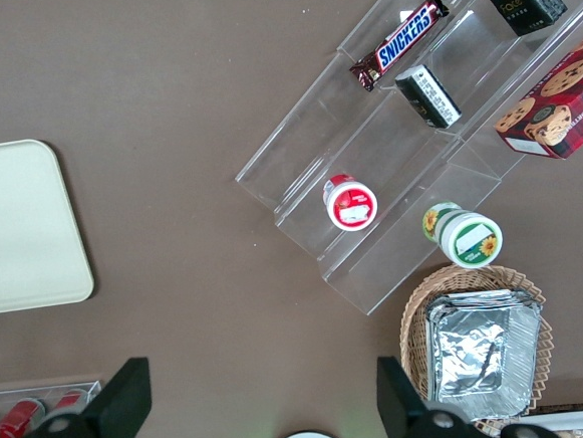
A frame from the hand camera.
Q: How far off is pixel (451, 416) from whoever took this picture?
A: 10.1 cm.
Q: What depth does the camera see pixel (257, 45) at?
A: 54.0 cm.
Q: Pixel (130, 111) and pixel (467, 256): which one is nearer to the camera?
A: Pixel (467, 256).
Q: Compute the depth of pixel (232, 351) in camera coordinates.
A: 67.1 cm.
Q: Tell me the distance from the viewpoint to pixel (374, 221).
A: 57.8 cm.
Q: What distance separates pixel (352, 168) from the camera?
A: 59.3 cm.
